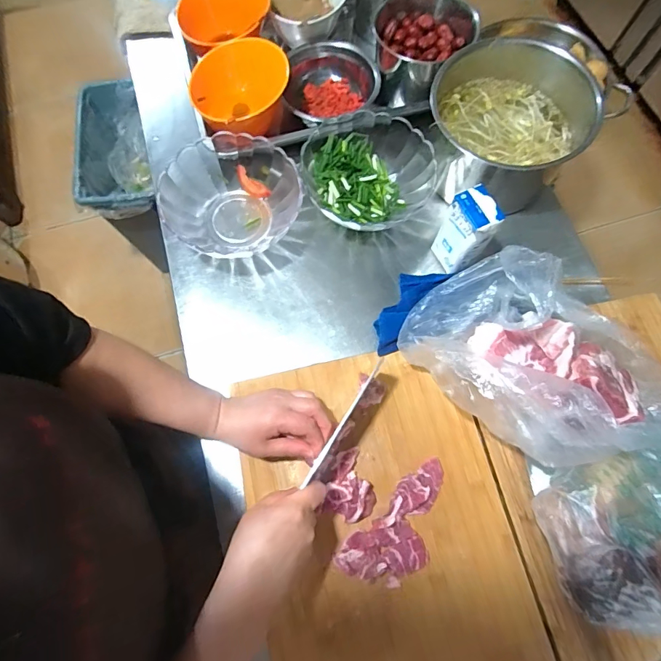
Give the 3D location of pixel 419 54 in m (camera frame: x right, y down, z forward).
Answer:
(0.156, -0.486, 0.723)

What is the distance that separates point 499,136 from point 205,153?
1.448ft

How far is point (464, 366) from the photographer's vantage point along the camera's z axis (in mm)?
460

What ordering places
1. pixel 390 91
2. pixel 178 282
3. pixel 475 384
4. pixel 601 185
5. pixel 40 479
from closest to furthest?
1. pixel 40 479
2. pixel 475 384
3. pixel 178 282
4. pixel 390 91
5. pixel 601 185

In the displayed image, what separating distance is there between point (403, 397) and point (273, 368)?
0.175 meters

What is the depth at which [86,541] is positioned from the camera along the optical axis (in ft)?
0.778

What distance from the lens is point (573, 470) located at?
45.6 cm

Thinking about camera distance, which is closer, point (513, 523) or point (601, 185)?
point (513, 523)

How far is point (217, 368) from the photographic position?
544mm

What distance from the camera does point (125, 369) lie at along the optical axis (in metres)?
0.402

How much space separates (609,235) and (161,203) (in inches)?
70.36

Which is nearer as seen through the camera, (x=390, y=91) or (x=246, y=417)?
(x=246, y=417)

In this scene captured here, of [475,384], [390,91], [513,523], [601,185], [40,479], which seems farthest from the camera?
[601,185]

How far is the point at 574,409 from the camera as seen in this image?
1.415 feet

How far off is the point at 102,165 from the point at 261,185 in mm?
836

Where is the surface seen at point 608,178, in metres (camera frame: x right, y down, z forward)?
(1.382, -0.757, 2.068)

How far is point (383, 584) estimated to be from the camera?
461 millimetres

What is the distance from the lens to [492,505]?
49.6 cm

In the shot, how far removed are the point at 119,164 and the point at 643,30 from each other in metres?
2.298

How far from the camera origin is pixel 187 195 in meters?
0.650

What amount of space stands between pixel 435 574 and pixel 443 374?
0.745ft

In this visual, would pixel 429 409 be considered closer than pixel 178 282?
Yes

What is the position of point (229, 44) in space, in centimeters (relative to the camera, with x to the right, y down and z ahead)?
(-15.6, -44.1, 63.1)
